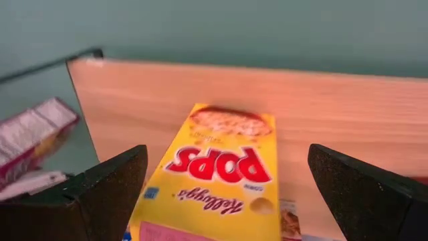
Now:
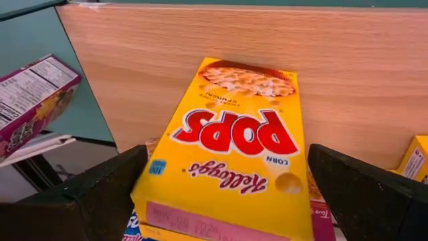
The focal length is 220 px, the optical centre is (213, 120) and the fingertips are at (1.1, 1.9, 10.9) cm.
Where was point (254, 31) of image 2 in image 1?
[237, 84]
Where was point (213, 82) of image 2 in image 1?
[202, 123]
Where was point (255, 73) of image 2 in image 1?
[238, 117]
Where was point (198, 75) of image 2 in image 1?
[190, 118]
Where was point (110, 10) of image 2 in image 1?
[113, 67]
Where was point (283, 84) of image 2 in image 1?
[261, 125]
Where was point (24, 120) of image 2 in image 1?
[22, 157]
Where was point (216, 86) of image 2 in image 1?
[204, 127]
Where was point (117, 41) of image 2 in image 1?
[118, 91]
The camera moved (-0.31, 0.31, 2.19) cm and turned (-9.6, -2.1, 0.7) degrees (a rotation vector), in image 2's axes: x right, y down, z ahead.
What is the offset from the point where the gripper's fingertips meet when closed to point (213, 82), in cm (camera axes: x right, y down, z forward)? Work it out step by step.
In image 1: (202, 123)
Lens distortion: small
Without the rotation = (202, 123) rotated by (9.6, 2.1, -0.7) degrees = (210, 86)
Parallax in y = 86 - 82 = 4 px, too small to triangulate
Depth by eye ~ 15.0 cm
Right of the camera = (x - centre x) * depth / focal length = (213 - 213) * 15.0 / 220 = 0.0 cm
Down from the camera = (y - centre y) * depth / focal length = (82 - 120) * 15.0 / 220 = -2.6 cm
From the fingertips = (right, down, depth) - fingertips = (0.0, -2.6, 15.0) - (1.1, 1.9, 10.9) = (-1.1, -4.5, 4.1) cm
Would the fingertips close on that exact spot? no
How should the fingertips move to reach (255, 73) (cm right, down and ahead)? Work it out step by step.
In image 1: (238, 117)
Lens distortion: small, but the shift is too small to rely on once the turn is undone
Depth by eye ~ 16.3 cm
Right of the camera = (x - centre x) * depth / focal length = (255 - 213) * 16.3 / 220 = 3.1 cm
Down from the camera = (y - centre y) * depth / focal length = (73 - 120) * 16.3 / 220 = -3.5 cm
From the fingertips = (right, down, depth) - fingertips = (3.1, -3.5, 16.3) - (1.1, 1.9, 10.9) = (2.0, -5.4, 5.4) cm
Would the fingertips close on that exact spot? no
